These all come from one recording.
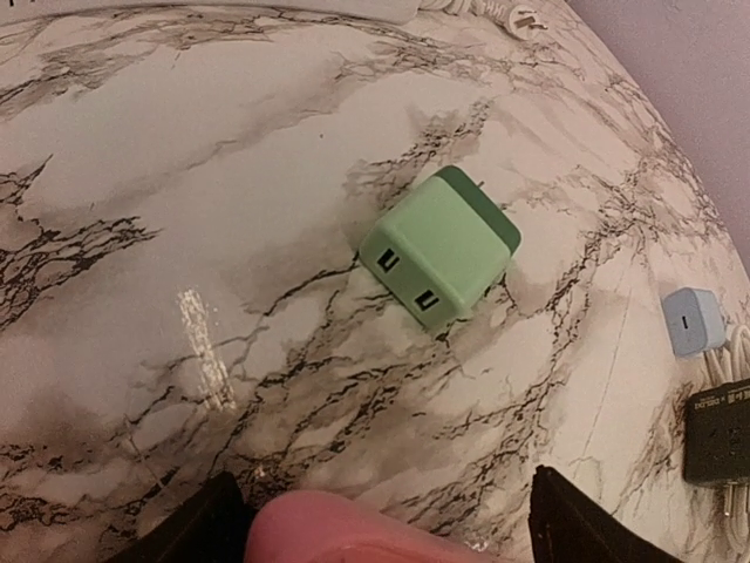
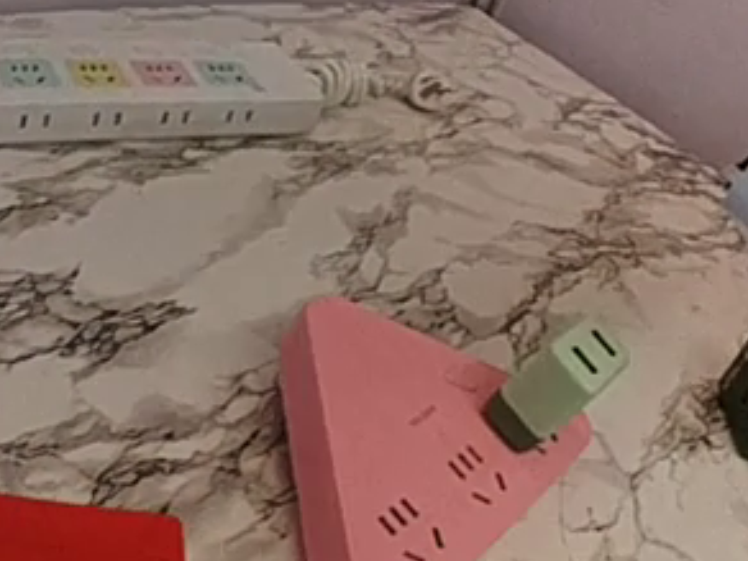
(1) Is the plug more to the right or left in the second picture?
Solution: right
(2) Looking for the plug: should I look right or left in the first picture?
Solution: right
